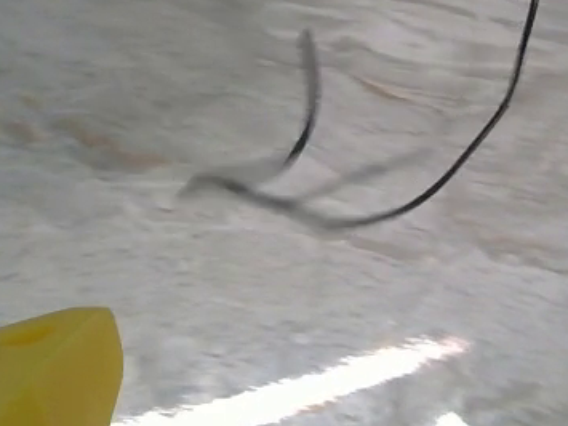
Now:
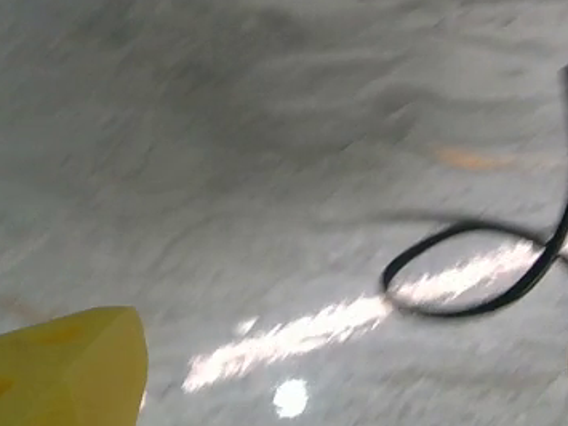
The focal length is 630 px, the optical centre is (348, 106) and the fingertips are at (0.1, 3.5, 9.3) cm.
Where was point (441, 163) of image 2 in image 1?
[368, 91]
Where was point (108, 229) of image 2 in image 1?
[153, 88]
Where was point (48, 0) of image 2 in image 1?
out of view
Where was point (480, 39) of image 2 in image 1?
[397, 20]
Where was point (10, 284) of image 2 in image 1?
[76, 111]
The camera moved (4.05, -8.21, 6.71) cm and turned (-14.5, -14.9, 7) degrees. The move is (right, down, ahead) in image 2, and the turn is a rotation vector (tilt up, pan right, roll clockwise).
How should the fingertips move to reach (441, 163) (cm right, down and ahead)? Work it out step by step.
Match in image 1: (368, 91)
Lens distortion: small
With the camera's turn undone = (368, 91) rotated by (14.5, 14.9, -7) degrees = (530, -91)
Shift in y = -91 - 163 = -254 px
Pixels from centre = -91 - 106 = -197 px
Depth = (focal length * move down - pixels from centre * move ahead) / shift = (630 * (-8.21) - (-197) * 6.71) / (-254) = (-5172.3 - (-1321.87)) / (-254) = -3850.43 / (-254) = 15.2 cm
Right of the camera = (x - centre x) * depth / focal length = (441 - 348) * 15.2 / 630 = 2.2 cm
Down from the camera = (y - centre y) * depth / focal length = (163 - 106) * 15.2 / 630 = 1.4 cm
From the fingertips = (right, down, depth) - fingertips = (2.2, 1.4, 15.2) - (0.1, 3.5, 9.3) = (2.1, -2.1, 5.9) cm
Would the fingertips close on that exact spot? no
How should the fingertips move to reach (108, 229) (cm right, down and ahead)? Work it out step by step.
Match in image 1: (153, 88)
Lens distortion: small
With the camera's turn undone = (153, 88) rotated by (14.5, 14.9, -7) degrees = (309, -58)
Shift in y = -58 - 229 = -287 px
Pixels from centre = -58 - 106 = -164 px
Depth = (focal length * move down - pixels from centre * move ahead) / shift = (630 * (-8.21) - (-164) * 6.71) / (-287) = (-5172.3 - (-1100.44)) / (-287) = -4071.86 / (-287) = 14.2 cm
Right of the camera = (x - centre x) * depth / focal length = (108 - 348) * 14.2 / 630 = -5.4 cm
Down from the camera = (y - centre y) * depth / focal length = (229 - 106) * 14.2 / 630 = 2.8 cm
From the fingertips = (right, down, depth) - fingertips = (-5.4, 2.8, 14.2) - (0.1, 3.5, 9.3) = (-5.5, -0.7, 4.9) cm
Would the fingertips close on that exact spot? no
